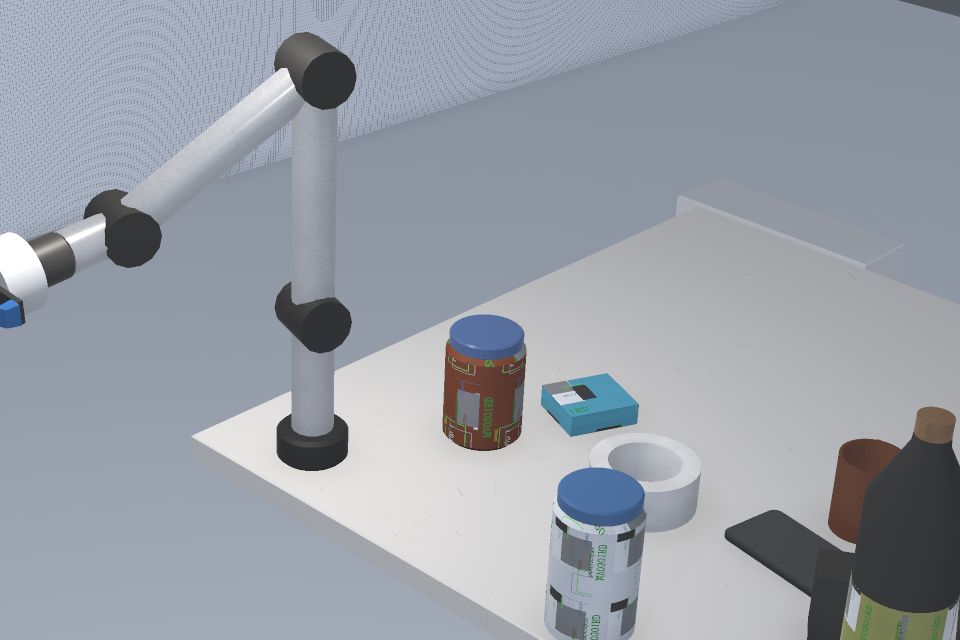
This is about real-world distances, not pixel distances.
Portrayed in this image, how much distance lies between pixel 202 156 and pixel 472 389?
385 millimetres

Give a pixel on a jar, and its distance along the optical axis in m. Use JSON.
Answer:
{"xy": [595, 556], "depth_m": 1.579}

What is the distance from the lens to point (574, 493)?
5.211ft

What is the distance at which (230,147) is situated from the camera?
1712 millimetres

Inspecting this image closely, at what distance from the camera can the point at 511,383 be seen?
1.899 metres

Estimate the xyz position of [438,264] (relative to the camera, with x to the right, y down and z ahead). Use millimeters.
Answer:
(-100, -134, 4376)

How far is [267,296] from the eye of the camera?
4.181 m

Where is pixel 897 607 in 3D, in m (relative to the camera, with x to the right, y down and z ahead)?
(0.333, 0.229, 1.446)

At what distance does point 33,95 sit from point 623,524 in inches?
118.81

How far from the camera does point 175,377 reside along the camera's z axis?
3.825 meters

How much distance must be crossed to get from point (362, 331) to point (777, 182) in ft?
4.748

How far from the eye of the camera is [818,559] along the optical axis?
164.1 centimetres

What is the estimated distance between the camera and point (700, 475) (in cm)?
183.2

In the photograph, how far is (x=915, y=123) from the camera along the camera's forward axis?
5391 mm

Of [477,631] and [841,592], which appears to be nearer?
[841,592]

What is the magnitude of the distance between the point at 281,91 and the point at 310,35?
0.212 feet

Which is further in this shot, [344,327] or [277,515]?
[277,515]

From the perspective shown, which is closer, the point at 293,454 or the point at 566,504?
the point at 566,504
